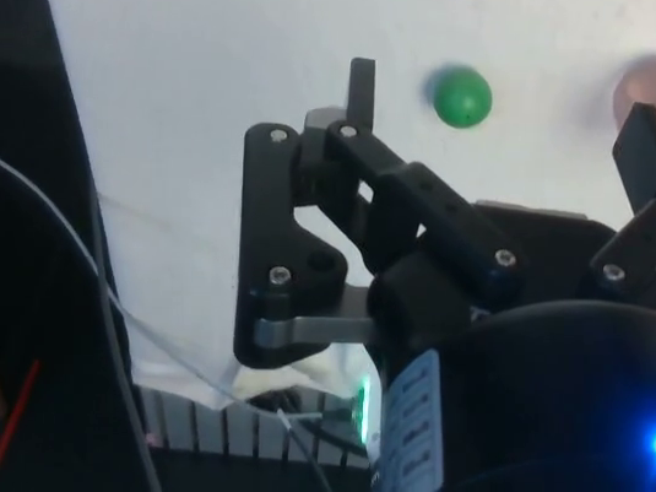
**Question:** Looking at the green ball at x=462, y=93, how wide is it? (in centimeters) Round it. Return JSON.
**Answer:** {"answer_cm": 4}

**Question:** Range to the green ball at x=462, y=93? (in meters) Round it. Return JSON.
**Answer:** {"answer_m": 0.54}

